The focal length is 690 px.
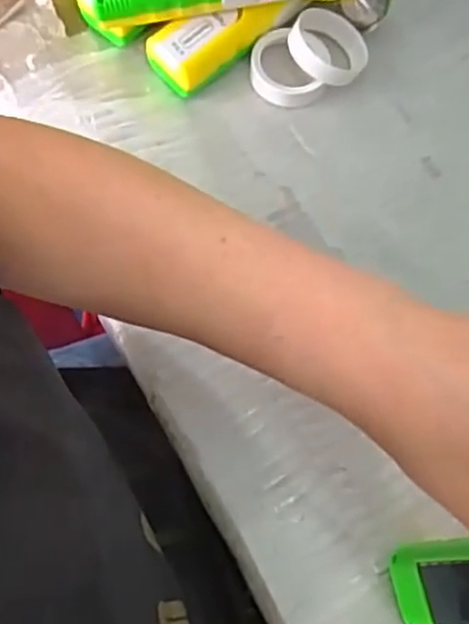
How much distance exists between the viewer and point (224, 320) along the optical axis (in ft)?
0.863

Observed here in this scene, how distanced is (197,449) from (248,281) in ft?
0.474

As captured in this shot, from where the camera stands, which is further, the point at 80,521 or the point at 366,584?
the point at 366,584

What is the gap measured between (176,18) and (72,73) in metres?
0.079

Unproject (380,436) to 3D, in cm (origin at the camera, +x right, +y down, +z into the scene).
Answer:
(5.1, 4.3, 23.9)

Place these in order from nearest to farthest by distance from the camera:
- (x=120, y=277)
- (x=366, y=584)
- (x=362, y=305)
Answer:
1. (x=362, y=305)
2. (x=120, y=277)
3. (x=366, y=584)

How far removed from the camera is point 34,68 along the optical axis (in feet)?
1.465

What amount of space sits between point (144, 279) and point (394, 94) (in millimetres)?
256

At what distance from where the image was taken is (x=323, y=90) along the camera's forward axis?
1.440ft

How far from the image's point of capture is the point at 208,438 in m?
0.375

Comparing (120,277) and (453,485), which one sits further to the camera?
(120,277)

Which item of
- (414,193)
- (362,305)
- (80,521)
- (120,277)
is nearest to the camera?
(80,521)

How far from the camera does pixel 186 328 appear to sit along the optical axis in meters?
0.274

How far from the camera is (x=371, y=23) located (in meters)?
0.448

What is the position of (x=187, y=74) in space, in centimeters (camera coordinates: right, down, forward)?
(-2.9, -14.8, 41.8)

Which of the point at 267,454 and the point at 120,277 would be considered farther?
the point at 267,454

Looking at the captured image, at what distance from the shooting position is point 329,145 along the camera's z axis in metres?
0.433

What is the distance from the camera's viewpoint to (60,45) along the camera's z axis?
0.451 metres

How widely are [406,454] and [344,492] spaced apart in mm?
139

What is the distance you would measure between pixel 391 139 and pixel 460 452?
0.264m

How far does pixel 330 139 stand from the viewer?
0.434m

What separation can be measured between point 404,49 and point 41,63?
0.791 feet

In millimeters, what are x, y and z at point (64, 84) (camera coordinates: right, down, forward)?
(-109, -147, 439)
